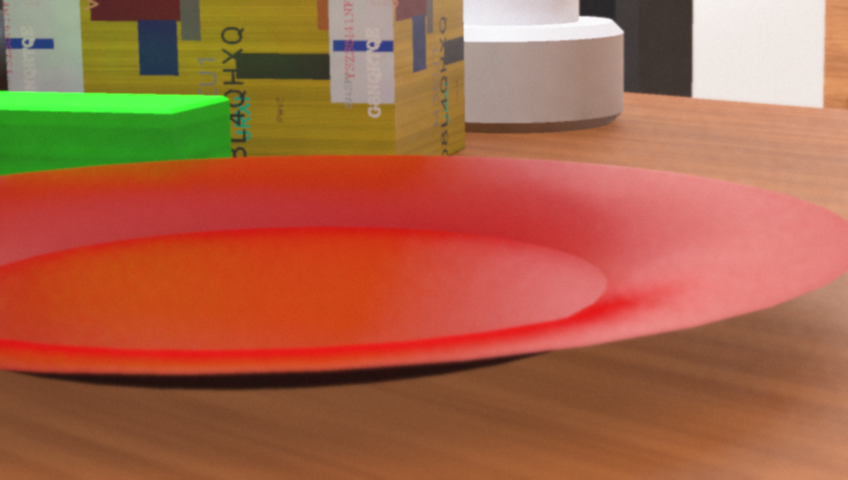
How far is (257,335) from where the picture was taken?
0.322 metres

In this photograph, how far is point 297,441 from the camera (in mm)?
272

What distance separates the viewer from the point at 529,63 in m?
0.618

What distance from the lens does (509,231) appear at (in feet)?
1.353

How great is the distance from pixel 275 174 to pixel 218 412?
17.3cm

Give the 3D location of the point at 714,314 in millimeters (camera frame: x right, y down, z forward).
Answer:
(44, 11, 286)

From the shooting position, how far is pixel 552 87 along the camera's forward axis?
0.621 meters

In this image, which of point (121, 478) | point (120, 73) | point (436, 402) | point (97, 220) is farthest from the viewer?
point (120, 73)

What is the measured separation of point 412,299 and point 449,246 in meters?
0.054

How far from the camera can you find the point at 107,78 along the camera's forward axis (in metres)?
0.544

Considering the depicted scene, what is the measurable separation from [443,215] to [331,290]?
0.242ft

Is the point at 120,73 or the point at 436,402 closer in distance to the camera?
the point at 436,402

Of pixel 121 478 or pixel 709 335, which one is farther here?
pixel 709 335

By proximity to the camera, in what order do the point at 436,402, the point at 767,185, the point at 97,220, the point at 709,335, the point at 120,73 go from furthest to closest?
the point at 120,73
the point at 767,185
the point at 97,220
the point at 709,335
the point at 436,402

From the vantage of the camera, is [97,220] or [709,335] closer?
[709,335]

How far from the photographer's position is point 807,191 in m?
0.493

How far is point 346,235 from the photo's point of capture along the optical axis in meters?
0.417

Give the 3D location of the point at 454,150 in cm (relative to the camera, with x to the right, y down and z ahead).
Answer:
(0.9, -2.7, 57.5)

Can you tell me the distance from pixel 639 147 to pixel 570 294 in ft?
0.792

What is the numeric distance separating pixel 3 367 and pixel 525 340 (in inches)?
2.97

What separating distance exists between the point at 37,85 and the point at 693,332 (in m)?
0.276

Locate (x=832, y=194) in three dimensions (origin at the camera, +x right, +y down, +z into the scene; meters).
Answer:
(0.106, -0.012, 0.488)

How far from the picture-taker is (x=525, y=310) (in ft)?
1.108
